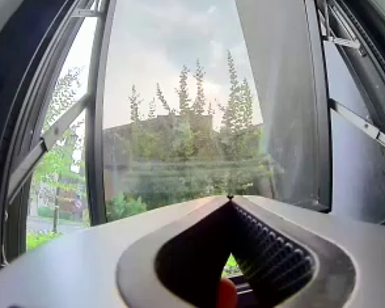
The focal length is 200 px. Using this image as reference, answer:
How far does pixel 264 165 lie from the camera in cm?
54.6

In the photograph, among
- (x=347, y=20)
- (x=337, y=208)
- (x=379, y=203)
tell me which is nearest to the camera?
(x=347, y=20)

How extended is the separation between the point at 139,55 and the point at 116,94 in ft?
0.385

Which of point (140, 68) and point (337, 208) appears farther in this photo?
point (337, 208)

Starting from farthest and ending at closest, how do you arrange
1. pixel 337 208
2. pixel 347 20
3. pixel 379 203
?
pixel 337 208, pixel 379 203, pixel 347 20

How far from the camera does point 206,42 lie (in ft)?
1.599

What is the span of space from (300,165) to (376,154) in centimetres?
22.3

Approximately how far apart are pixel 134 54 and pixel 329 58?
1.935 ft

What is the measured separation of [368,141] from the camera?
0.408 metres

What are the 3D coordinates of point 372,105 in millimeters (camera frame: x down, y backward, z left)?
(-98, -371, -456)

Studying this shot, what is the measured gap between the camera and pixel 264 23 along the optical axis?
0.491 meters

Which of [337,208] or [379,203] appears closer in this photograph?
[379,203]

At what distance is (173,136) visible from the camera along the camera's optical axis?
0.516m

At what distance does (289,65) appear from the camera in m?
0.516

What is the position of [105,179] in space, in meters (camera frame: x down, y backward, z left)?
(0.072, -0.520, 0.221)

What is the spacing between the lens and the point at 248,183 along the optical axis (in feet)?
1.802

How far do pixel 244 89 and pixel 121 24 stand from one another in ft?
1.281

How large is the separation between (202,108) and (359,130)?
1.450 ft

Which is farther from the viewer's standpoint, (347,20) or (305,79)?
(305,79)

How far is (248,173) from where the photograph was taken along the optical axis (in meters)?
0.544

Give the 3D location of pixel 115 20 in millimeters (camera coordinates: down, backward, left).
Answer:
(-348, -462, 229)

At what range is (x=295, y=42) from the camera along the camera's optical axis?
0.508m

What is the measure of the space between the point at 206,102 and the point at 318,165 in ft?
1.331
